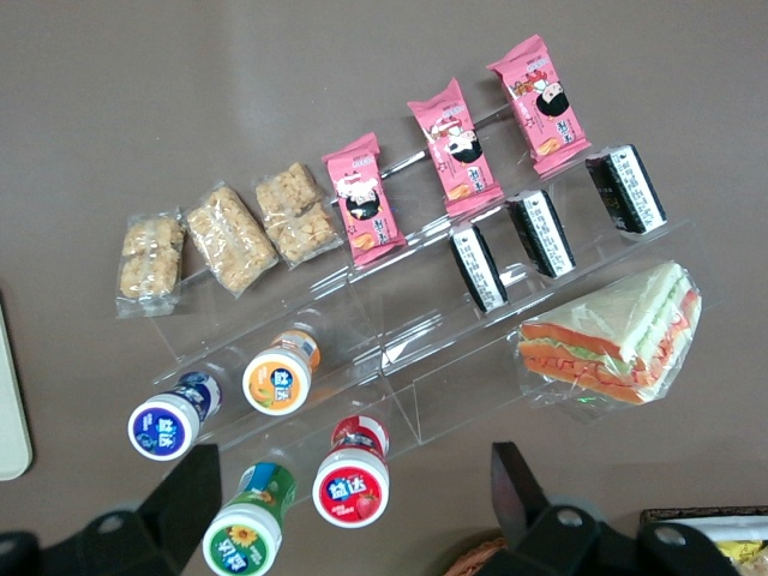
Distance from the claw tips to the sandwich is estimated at 20.7cm.
